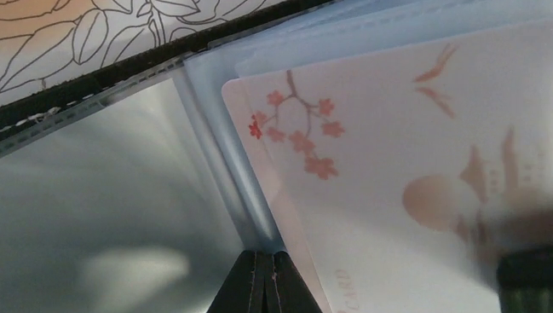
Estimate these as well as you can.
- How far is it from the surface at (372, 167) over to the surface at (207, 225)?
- Roughly 41 millimetres in a straight line.
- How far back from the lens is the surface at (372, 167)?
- Somewhere near 75 millimetres.
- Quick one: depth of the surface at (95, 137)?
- The camera is 74 millimetres from the surface at (95, 137).
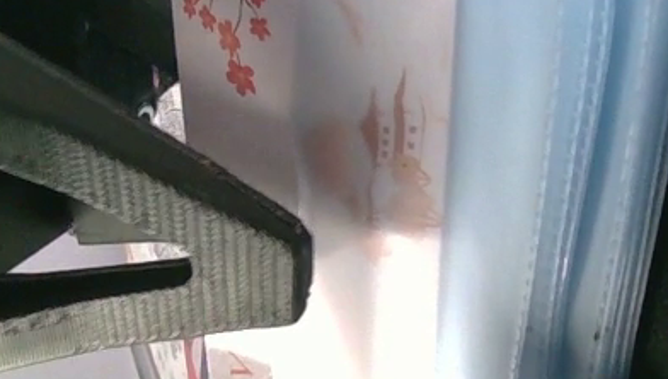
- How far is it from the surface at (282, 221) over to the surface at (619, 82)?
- Roughly 47 millimetres in a straight line.
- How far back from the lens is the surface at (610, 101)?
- Somewhere near 68 millimetres.
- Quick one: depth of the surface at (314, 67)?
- The camera is 113 millimetres from the surface at (314, 67).
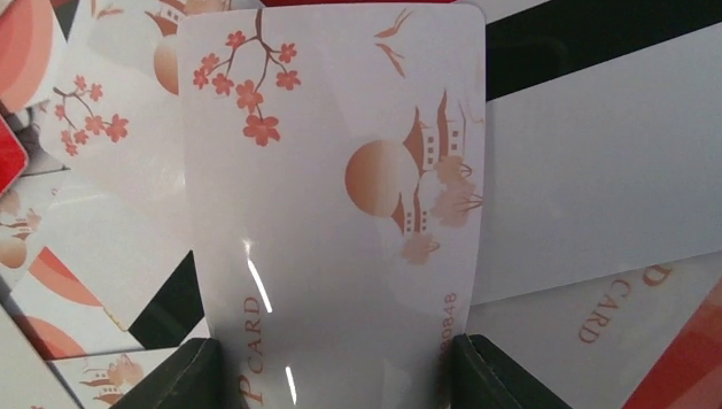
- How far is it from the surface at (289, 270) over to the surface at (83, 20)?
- Roughly 76 millimetres in a straight line.
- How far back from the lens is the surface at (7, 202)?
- Somewhere near 127 millimetres.
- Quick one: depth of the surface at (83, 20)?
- The camera is 106 millimetres from the surface at (83, 20).
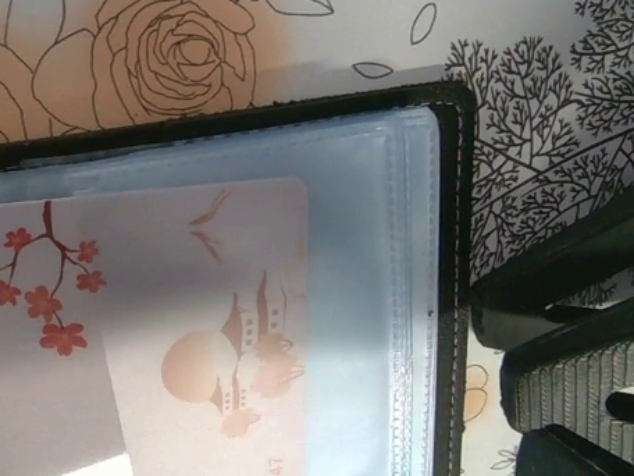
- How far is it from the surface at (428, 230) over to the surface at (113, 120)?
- Roughly 62 millimetres in a straight line.
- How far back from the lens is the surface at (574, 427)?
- Somewhere near 108 millimetres.
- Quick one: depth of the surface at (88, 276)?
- The camera is 82 millimetres from the surface at (88, 276).
